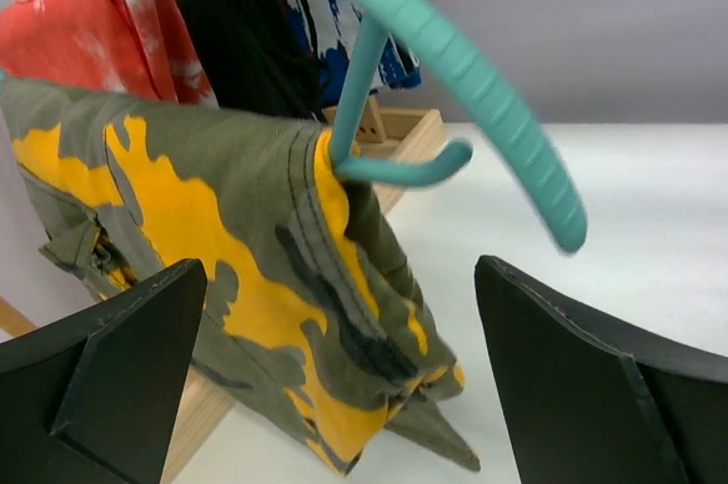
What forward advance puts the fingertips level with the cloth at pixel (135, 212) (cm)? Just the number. 5.9
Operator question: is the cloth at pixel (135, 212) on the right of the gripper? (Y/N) N.
